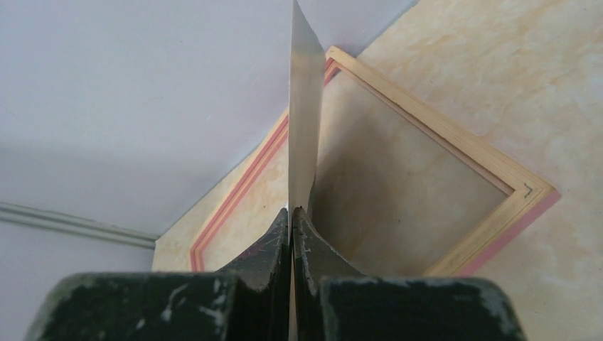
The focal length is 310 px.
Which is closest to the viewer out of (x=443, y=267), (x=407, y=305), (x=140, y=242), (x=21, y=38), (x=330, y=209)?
(x=407, y=305)

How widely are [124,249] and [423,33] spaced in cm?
80.0

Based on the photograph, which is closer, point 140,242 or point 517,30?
point 517,30

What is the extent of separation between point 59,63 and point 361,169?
0.430 metres

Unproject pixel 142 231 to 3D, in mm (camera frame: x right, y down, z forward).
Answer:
(-408, 150, 783)

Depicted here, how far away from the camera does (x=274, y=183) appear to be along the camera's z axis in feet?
1.502

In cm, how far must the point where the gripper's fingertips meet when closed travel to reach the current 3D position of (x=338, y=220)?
19.7

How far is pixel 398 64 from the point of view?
1.162 ft

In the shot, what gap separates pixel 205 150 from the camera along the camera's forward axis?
0.578 m

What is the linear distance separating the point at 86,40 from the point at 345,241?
41.4 centimetres

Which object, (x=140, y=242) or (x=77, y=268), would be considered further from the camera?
(x=140, y=242)

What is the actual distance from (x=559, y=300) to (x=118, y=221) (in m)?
0.815

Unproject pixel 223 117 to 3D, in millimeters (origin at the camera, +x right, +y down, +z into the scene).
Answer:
(-133, -93, 521)

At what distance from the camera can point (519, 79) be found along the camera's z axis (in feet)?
0.808

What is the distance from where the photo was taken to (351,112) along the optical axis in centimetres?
38.6

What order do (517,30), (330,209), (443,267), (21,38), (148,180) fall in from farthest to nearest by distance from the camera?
(148,180) → (21,38) → (330,209) → (517,30) → (443,267)

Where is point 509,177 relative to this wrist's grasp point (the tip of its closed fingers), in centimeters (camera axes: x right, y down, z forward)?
(14.8, -1.7, 6.2)

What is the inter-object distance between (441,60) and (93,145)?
22.19 inches

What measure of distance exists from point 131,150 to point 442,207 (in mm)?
528

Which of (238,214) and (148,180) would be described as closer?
(238,214)

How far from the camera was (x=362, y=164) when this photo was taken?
341 mm

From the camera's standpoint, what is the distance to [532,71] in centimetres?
24.1

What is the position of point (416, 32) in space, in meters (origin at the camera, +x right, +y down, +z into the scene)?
(0.132, -0.162, 0.352)

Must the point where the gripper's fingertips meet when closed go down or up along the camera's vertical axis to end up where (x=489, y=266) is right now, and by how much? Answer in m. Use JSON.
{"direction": "down", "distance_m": 0.046}

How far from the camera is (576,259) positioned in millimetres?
184

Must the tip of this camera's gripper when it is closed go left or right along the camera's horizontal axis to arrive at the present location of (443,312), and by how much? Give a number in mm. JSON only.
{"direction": "right", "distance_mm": 18}

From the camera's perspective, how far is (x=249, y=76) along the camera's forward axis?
1.522 feet
